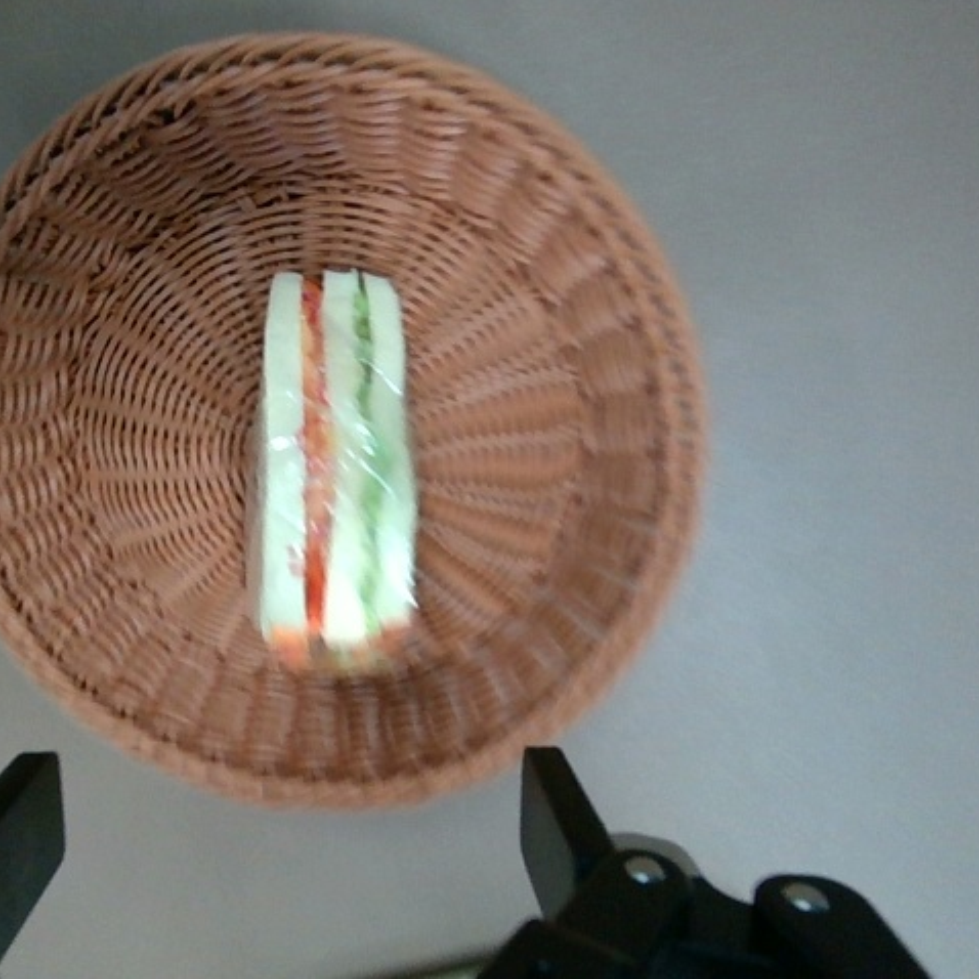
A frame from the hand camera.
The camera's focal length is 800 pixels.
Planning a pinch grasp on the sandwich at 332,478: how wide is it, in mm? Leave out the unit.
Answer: 52
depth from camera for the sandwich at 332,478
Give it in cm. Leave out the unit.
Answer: 25.2
